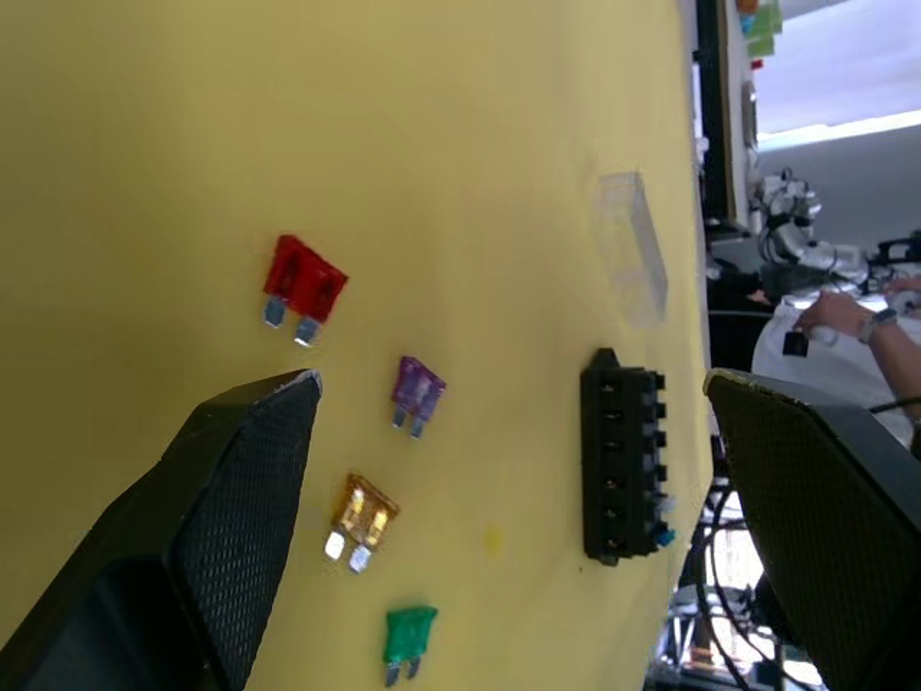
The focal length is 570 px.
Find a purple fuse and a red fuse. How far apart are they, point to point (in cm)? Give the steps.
Purple fuse: pixel (418, 389), depth: about 15.3 cm
Red fuse: pixel (305, 284), depth: about 11.9 cm
Offset across the image: about 3.3 cm
Depth offset = 15.3 - 11.9 = 3.4 cm
Straight-line distance = sqrt(offset across the image^2 + depth offset^2) = sqrt(3.3^2 + 3.4^2) = 4.7 cm
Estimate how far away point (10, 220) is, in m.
0.077
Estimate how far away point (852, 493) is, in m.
0.064
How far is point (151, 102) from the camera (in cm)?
9.5
